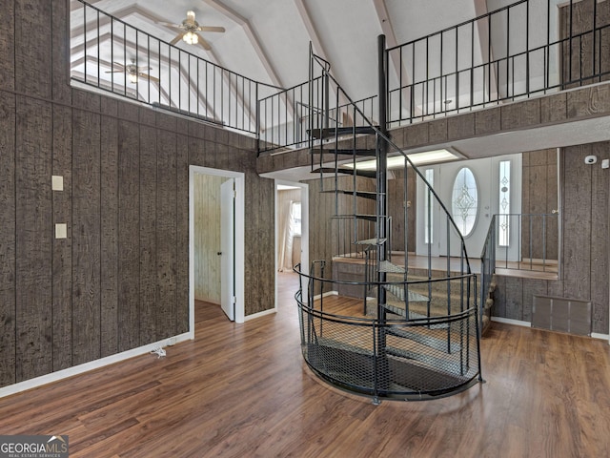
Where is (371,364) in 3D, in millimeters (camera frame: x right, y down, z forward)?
(630, 1283, 3066)

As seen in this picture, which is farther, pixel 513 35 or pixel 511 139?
pixel 513 35

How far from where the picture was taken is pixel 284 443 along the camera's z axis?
210 centimetres

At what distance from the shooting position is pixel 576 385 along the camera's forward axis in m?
2.78

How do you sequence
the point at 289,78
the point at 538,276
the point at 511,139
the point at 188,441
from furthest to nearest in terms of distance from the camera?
the point at 289,78
the point at 538,276
the point at 511,139
the point at 188,441

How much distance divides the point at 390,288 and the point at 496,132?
175 cm

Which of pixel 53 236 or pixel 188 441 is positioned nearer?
pixel 188 441

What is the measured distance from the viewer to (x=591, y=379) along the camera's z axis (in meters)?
2.90

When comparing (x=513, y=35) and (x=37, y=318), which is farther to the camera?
(x=513, y=35)

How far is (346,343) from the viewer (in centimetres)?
331

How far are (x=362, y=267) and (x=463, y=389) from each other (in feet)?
10.9

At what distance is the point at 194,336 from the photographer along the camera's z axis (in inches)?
162

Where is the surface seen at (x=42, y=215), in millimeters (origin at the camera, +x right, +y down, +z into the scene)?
(-2322, -122, 2852)

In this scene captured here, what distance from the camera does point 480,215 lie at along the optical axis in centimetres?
626

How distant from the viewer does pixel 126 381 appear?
2953 millimetres

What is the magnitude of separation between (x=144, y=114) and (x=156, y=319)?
228cm

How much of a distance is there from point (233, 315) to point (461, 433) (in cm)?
334

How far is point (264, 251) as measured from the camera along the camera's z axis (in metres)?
5.09

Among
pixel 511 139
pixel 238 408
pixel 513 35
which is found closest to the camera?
pixel 238 408

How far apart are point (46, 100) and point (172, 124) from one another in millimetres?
1172

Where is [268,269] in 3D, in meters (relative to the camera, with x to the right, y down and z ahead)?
(-0.59, 0.65, 5.15)

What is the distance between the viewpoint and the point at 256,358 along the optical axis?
3.44 m

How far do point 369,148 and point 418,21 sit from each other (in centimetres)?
321
